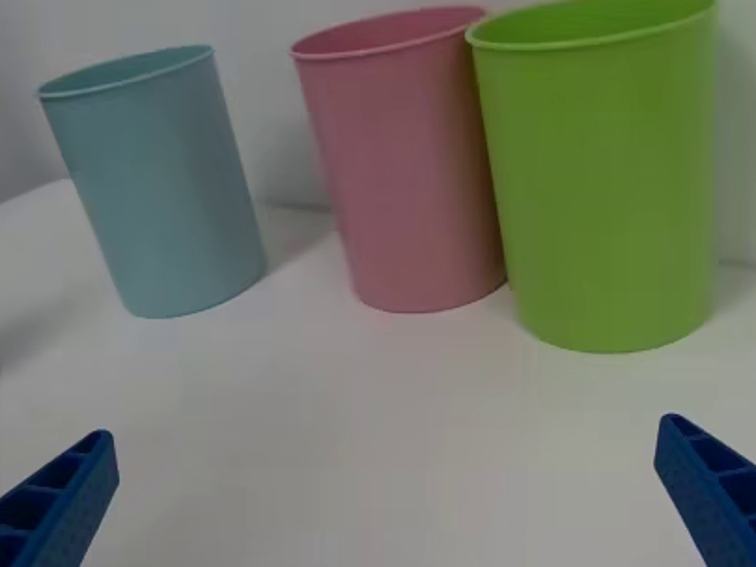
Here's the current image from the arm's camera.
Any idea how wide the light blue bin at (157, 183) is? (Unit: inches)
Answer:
5.7 inches
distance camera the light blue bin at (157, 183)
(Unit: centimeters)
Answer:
60.9 centimeters
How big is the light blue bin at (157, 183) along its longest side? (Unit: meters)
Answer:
0.264 meters
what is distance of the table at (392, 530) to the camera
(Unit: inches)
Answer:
16.1 inches
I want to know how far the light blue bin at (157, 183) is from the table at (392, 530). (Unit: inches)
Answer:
13.7 inches
